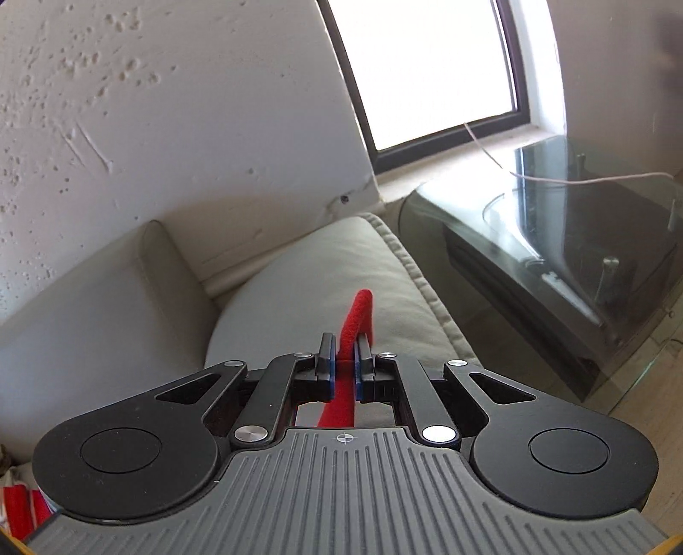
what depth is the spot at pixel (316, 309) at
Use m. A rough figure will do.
0.32

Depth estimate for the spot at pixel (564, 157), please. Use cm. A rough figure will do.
53

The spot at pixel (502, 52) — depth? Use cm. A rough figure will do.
53

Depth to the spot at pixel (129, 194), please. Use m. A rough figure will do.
0.40

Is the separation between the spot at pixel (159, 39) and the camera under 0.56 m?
yes

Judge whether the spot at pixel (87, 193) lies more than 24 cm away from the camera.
yes

